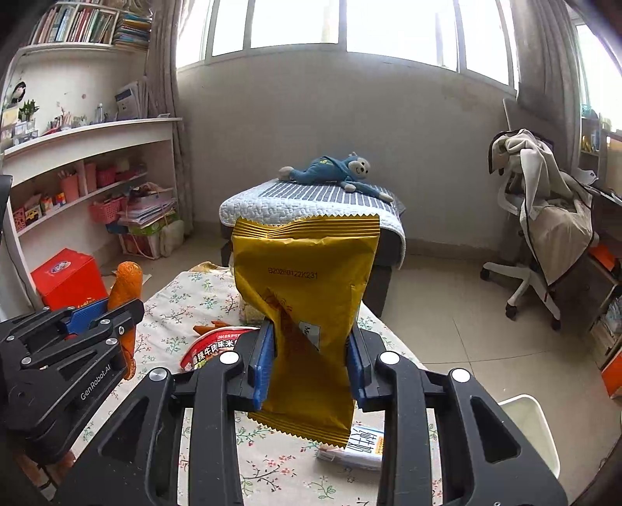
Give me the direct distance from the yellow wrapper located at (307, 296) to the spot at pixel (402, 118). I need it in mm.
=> 1182 millimeters
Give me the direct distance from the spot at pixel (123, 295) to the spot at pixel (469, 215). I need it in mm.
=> 1432 millimeters
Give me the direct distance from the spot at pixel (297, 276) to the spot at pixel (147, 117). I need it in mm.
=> 1486 millimeters
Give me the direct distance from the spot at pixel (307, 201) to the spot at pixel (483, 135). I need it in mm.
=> 1044 millimeters
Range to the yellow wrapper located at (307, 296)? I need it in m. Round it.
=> 0.10 meters
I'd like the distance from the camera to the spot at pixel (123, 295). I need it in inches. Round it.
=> 5 inches
